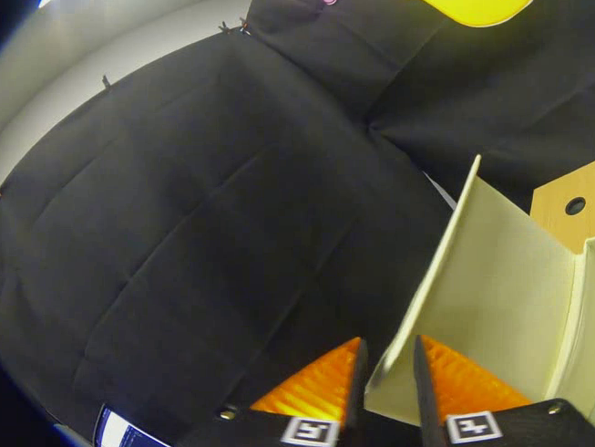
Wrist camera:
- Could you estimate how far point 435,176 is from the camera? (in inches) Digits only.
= 37.3
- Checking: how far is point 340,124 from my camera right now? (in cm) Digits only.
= 91.2
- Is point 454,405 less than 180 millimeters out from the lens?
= yes
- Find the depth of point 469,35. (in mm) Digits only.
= 515
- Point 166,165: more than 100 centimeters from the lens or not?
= no
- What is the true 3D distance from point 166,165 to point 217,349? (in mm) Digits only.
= 536
